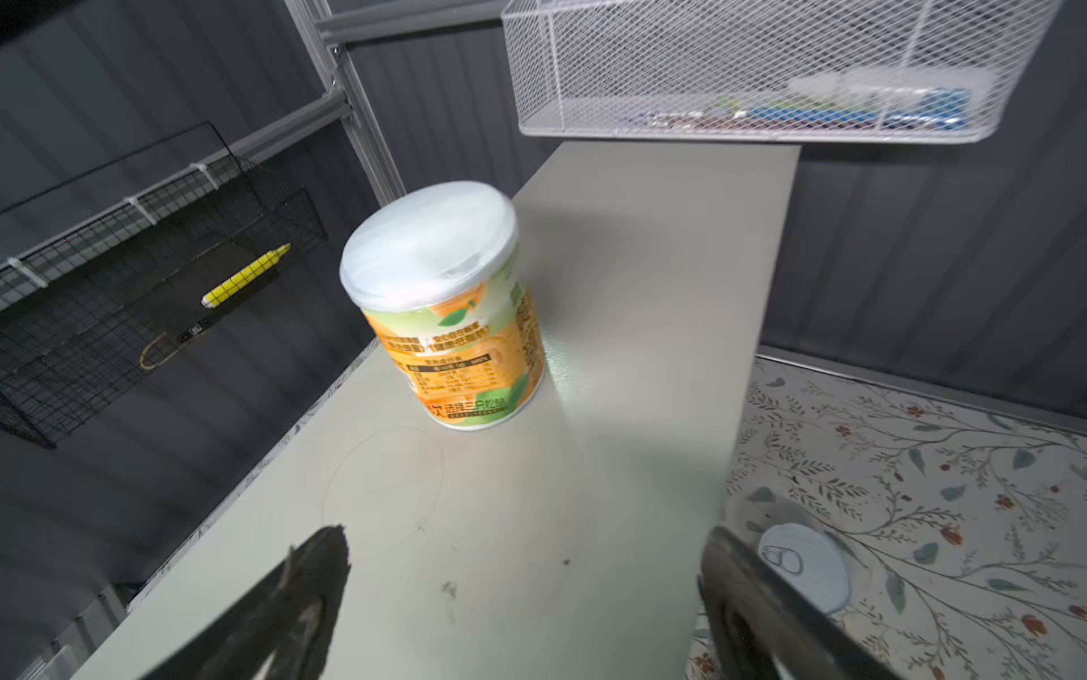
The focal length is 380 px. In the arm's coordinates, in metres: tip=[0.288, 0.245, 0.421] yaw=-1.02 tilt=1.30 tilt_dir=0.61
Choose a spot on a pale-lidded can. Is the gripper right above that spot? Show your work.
Pale-lidded can: pixel (428, 265)
Where the gripper would land: (554, 615)
Error right in the image ~ -0.028 m
Error up in the image ~ 0.084 m
Image right, in the arm's axes = (cos(yaw), sin(yaw)) = (cos(-1.02), sin(-1.02)) = (0.523, -0.852)
Image up, in the arm's axes = (-sin(yaw), cos(yaw)) = (0.852, 0.523)
Move = error right * image right + error up * image up = -0.028 * (0.523, -0.852) + 0.084 * (0.852, 0.523) = (0.057, 0.068) m
New position = tip + move = (0.288, 0.245) + (0.057, 0.068) = (0.345, 0.313) m
Distance to move = sqrt(0.057**2 + 0.068**2) = 0.089 m
Lined up (within 0.02 m)? 0.089 >= 0.02, so no
